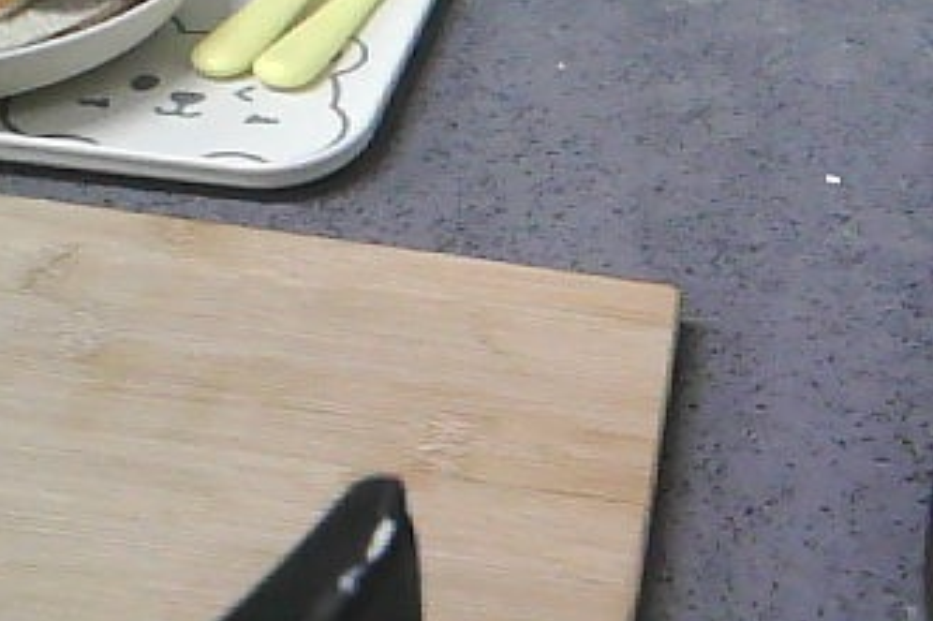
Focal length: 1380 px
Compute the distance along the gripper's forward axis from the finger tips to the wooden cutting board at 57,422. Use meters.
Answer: 0.198
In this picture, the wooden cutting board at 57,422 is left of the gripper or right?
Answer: left
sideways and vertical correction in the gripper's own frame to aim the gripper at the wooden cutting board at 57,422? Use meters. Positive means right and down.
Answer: (-0.150, 0.102)
